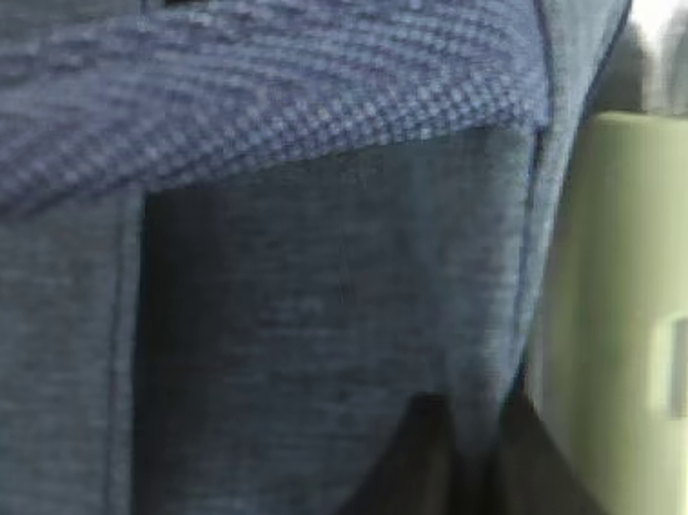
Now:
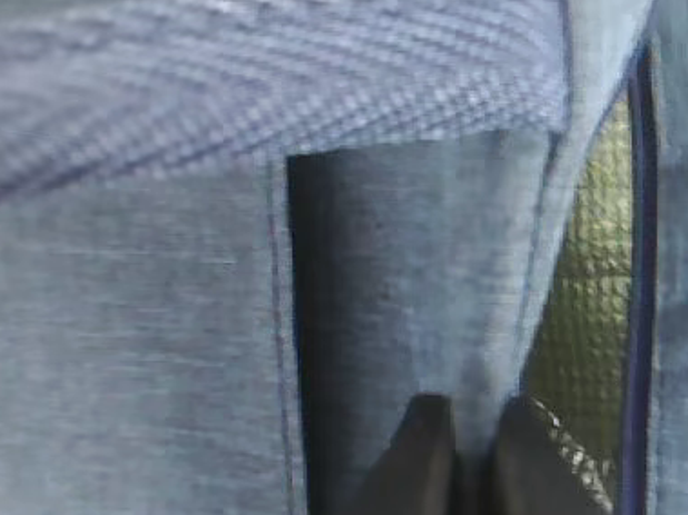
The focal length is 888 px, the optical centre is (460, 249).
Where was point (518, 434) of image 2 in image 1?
on the gripper
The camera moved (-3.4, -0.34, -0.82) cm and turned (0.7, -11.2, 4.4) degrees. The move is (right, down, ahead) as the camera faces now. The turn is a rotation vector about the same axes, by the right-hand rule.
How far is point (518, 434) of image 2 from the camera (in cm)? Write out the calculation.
Match in image 1: it moves with the camera, so can't triangulate
Estimated depth ≈ 10.5 cm
